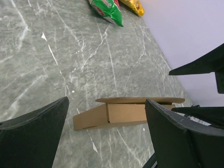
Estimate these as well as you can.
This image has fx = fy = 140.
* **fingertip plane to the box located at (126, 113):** 2.7 cm
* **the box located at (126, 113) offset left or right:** right 3.0 cm
